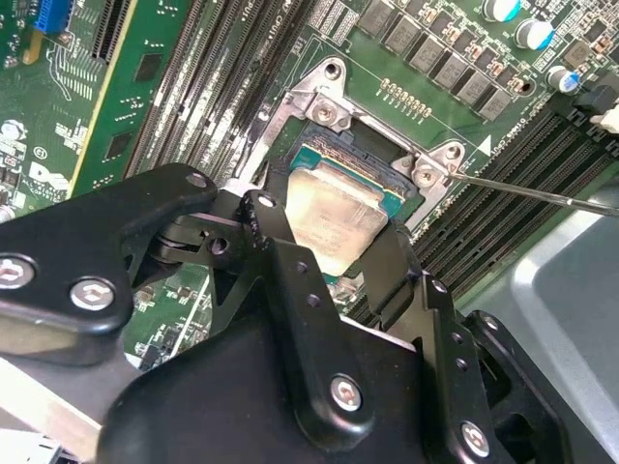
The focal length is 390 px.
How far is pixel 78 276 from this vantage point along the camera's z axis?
0.061 metres

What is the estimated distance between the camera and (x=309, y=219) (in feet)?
0.481

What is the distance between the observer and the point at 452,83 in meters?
0.128

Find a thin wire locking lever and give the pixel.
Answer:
(527, 189)

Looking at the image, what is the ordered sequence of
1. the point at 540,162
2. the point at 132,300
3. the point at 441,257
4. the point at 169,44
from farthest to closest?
the point at 441,257 > the point at 540,162 > the point at 169,44 > the point at 132,300

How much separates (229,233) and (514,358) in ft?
0.272

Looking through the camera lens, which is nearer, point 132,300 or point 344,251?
point 132,300

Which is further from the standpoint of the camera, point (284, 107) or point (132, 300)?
point (284, 107)

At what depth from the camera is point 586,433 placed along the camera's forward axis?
0.087m

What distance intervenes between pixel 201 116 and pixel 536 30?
11.4 cm

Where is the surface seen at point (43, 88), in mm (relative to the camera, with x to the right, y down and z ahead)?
(-97, -52, 139)

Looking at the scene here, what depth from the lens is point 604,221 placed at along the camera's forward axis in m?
0.155

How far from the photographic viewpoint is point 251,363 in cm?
6.6

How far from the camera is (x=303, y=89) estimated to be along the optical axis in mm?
136

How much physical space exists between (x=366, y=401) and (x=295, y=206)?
90 mm

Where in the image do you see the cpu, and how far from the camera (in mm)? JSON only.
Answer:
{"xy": [328, 217], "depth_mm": 146}

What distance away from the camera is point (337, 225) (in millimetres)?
148

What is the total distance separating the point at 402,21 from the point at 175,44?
2.88 inches

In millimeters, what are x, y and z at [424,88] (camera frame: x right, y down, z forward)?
(41, -50, 136)
